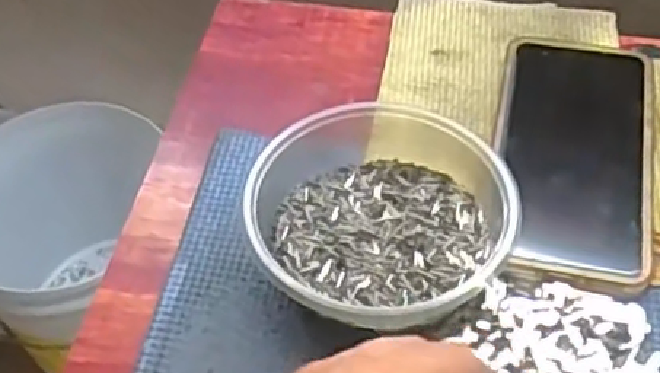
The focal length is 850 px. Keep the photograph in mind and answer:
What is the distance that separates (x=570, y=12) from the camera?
0.517 metres

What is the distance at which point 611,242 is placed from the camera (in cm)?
39.4

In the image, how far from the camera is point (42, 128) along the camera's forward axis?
3.382 ft

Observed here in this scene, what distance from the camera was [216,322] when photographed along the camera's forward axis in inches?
15.03

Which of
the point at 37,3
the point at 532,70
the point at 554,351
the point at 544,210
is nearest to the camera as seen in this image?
the point at 554,351

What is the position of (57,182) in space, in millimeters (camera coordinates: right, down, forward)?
(-344, -5, 1067)

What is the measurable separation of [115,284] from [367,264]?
0.408ft

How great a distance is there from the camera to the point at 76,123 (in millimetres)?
1060

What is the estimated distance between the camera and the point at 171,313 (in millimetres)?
383

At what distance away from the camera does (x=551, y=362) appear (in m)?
0.357

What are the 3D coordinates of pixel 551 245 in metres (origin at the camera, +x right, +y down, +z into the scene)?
(0.101, 0.027, 0.392)

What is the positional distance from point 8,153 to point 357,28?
24.74 inches

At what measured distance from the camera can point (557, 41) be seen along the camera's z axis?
1.609 ft

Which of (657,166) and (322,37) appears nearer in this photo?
(657,166)

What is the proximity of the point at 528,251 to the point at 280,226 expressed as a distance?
11.3cm

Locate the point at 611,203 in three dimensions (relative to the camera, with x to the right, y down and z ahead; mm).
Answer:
(133, 8, 408)

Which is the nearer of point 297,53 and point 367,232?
point 367,232

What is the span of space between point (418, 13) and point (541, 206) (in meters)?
0.168

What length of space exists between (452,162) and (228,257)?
115mm

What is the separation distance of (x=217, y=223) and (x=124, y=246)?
0.048 meters

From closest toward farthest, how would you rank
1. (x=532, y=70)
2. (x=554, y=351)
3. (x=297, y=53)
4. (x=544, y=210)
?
(x=554, y=351), (x=544, y=210), (x=532, y=70), (x=297, y=53)

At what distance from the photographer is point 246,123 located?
48.1 centimetres
